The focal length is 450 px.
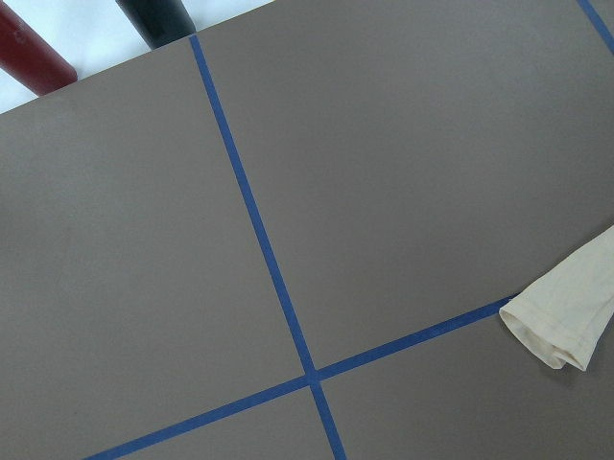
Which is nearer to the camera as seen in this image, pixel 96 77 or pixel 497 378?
pixel 497 378

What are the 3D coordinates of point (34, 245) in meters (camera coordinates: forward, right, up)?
(0.473, -0.290, -0.014)

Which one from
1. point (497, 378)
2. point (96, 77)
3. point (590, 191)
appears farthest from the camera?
point (96, 77)

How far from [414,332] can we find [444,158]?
0.173m

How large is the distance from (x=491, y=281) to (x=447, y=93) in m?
0.196

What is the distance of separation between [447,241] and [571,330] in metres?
0.126

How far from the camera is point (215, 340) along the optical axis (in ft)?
1.403

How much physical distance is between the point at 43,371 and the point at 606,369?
0.523 meters

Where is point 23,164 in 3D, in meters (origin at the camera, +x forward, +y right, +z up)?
(0.498, -0.318, 0.077)

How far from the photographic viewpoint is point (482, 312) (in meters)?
0.405

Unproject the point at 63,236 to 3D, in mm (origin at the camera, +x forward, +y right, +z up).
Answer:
(471, -258, -4)

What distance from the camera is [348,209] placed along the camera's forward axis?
44.2 cm

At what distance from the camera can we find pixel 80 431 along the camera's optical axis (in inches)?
16.63

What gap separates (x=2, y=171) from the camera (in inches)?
19.66

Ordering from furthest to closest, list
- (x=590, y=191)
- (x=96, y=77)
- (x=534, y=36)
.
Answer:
(x=96, y=77)
(x=534, y=36)
(x=590, y=191)

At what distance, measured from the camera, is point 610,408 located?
375 mm

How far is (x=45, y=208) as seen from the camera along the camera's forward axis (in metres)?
0.482

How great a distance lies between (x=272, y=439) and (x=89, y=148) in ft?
1.186

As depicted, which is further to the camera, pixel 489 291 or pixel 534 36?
pixel 534 36

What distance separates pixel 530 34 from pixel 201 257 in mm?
411

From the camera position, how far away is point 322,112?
47.0 centimetres

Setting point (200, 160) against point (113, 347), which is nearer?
point (113, 347)

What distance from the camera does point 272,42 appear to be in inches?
19.54
